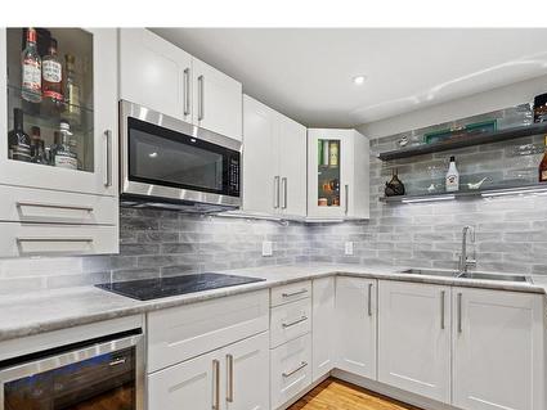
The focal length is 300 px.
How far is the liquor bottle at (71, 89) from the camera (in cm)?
127.3
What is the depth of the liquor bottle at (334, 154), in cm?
276.2
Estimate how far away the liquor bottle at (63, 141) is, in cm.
124.9
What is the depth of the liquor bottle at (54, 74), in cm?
122.0
